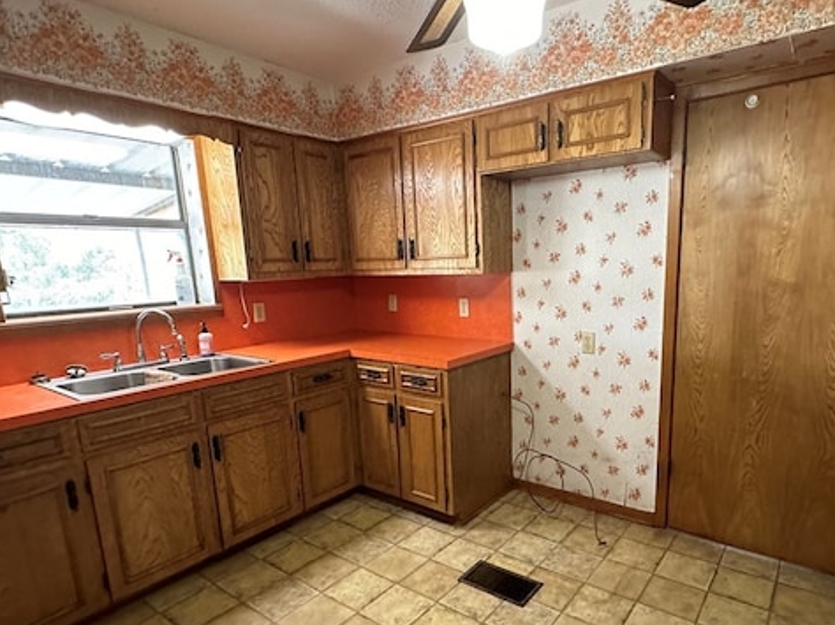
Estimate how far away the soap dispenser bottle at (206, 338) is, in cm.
277.7
